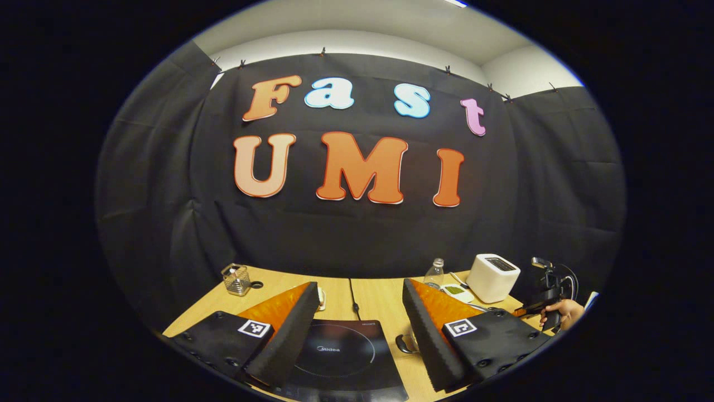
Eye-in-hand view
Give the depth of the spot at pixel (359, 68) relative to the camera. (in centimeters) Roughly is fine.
around 65 cm
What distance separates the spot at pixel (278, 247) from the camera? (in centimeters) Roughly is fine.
around 75 cm
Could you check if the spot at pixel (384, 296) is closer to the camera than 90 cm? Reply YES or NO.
YES
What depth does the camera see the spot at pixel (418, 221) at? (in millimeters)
around 755 mm
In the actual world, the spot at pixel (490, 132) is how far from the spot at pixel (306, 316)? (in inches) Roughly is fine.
around 45 in
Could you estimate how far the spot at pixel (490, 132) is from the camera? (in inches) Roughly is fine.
around 28 in
